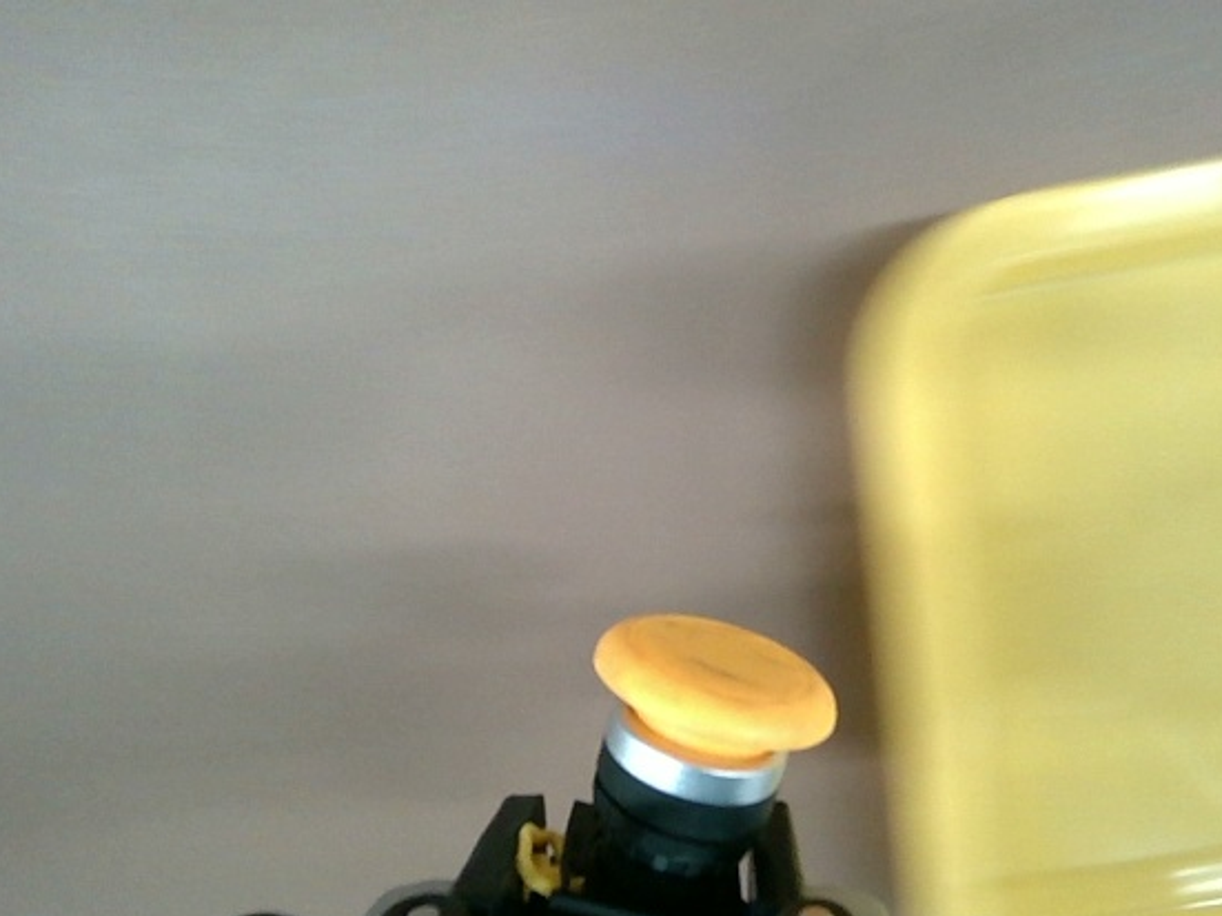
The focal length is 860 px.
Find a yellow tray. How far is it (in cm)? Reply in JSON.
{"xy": [1132, 389], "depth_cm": 23.0}
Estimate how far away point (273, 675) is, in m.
0.250
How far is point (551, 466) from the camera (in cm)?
23.2
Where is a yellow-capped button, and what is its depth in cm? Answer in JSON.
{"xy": [713, 686], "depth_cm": 13.3}
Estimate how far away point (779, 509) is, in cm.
23.7
